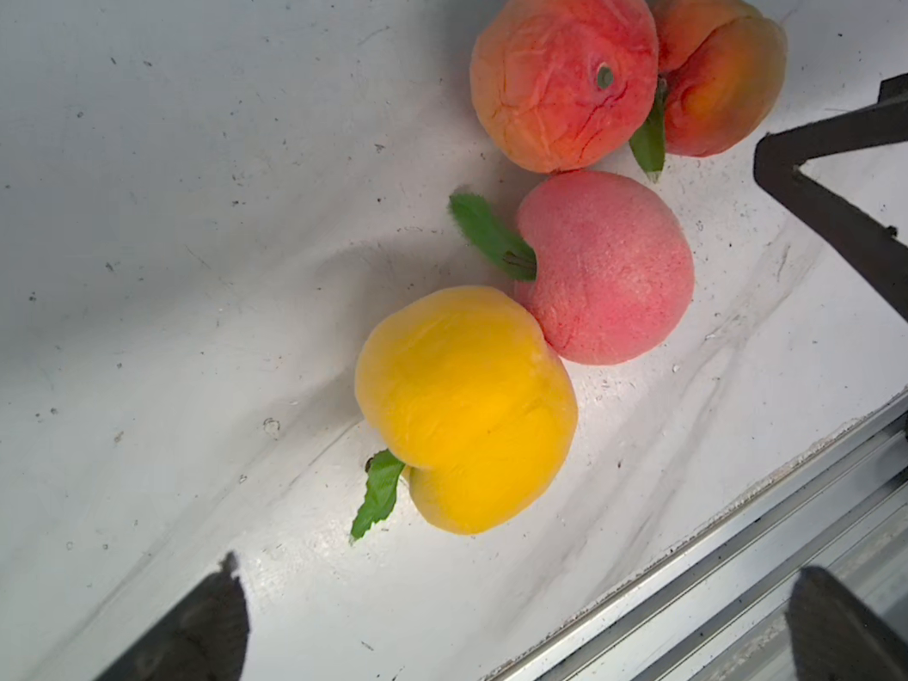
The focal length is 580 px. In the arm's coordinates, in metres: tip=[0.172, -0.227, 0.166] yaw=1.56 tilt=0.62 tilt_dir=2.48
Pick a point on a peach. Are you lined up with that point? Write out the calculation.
Peach: pixel (566, 50)
Where the gripper would land if lowered straight down: (379, 439)
Offset right in the picture ~ 0.059 m
Offset up in the picture ~ 0.117 m
Picture right, in the arm's axes = (cos(yaw), sin(yaw)) = (cos(1.56), sin(1.56)) = (0.011, 1.000)
Picture up, in the arm's axes = (-sin(yaw), cos(yaw)) = (-1.000, 0.011)
Move = offset right * picture right + offset up * picture up = 0.059 * (0.011, 1.000) + 0.117 * (-1.000, 0.011) = (-0.116, 0.060) m
New position = tip + move = (0.172, -0.227) + (-0.116, 0.060) = (0.056, -0.167) m
Length of the move = sqrt((-0.116)**2 + 0.060**2) = 0.131 m
Lined up (within 0.02 m)? 0.131 >= 0.02, so no
